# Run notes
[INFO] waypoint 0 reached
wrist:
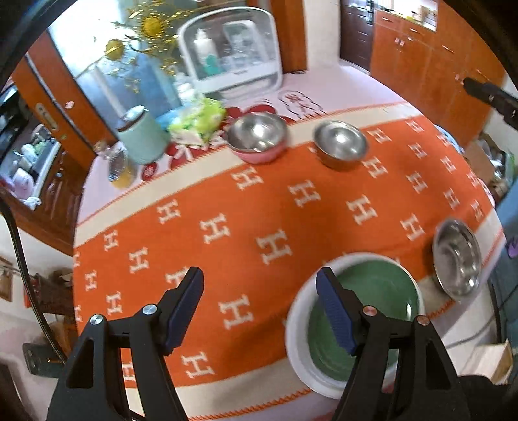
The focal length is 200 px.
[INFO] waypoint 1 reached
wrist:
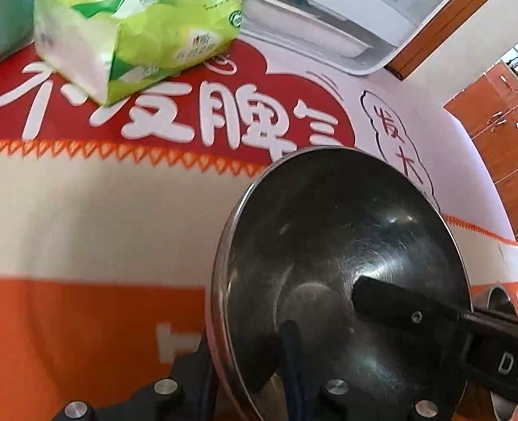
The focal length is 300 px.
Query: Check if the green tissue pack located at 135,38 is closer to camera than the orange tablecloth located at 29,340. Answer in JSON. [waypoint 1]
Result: {"estimate": false}
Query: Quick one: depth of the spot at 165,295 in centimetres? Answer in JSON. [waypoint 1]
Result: {"estimate_cm": 12.2}
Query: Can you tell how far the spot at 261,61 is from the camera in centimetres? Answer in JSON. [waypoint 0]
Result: {"estimate_cm": 41.9}
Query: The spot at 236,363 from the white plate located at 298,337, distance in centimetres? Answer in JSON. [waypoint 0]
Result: {"estimate_cm": 10.1}
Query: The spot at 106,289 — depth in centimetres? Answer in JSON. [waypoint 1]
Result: {"estimate_cm": 11.1}
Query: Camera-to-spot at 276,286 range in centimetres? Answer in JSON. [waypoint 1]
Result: {"estimate_cm": 13.6}
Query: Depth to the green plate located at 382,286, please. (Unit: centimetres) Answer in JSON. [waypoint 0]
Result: {"estimate_cm": 23.2}
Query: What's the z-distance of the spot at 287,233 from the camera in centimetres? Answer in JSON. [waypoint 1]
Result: {"estimate_cm": 13.5}
